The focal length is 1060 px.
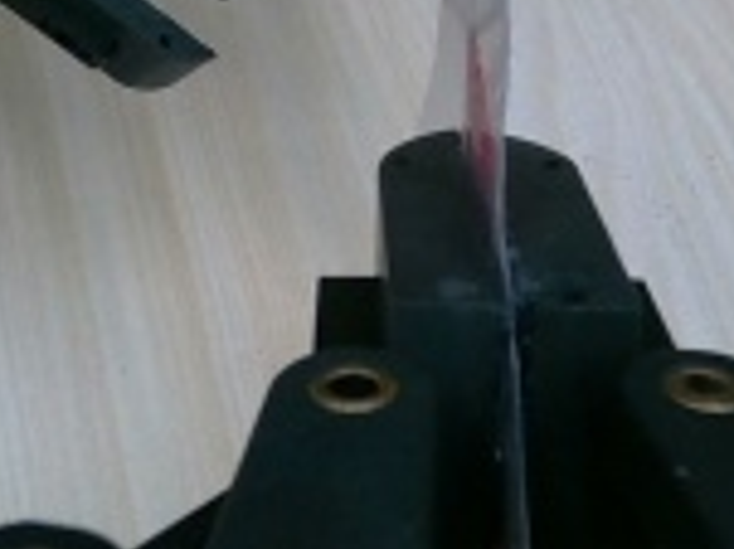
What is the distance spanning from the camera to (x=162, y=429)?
279mm

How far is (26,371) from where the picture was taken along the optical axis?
28.1 centimetres

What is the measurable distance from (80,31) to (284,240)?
3.84 inches

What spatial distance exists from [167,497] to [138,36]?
0.395ft

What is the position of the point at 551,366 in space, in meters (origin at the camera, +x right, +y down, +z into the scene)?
(0.014, 0.007, 0.080)

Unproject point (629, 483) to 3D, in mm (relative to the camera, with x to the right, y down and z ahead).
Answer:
(18, 14, 73)

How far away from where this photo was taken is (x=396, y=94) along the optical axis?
0.31 m

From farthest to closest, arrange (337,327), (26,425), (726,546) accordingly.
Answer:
(26,425) > (337,327) > (726,546)

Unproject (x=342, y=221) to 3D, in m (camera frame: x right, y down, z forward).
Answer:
(-0.007, -0.016, 0.298)

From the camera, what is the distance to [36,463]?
0.903 feet

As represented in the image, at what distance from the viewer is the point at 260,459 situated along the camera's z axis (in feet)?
0.22

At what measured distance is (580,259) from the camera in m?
0.09

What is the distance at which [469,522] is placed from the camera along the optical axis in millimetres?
86

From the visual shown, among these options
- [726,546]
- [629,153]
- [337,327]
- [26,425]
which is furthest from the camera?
[629,153]

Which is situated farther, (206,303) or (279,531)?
(206,303)

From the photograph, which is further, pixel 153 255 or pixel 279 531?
pixel 153 255

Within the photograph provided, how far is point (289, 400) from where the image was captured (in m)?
0.07

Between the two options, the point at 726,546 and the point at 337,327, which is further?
the point at 337,327

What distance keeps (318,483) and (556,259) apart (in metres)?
0.03

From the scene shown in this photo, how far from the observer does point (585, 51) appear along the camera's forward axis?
31.7cm

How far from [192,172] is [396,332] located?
0.23 m

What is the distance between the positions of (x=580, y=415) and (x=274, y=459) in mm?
27

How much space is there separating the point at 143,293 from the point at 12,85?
0.248ft
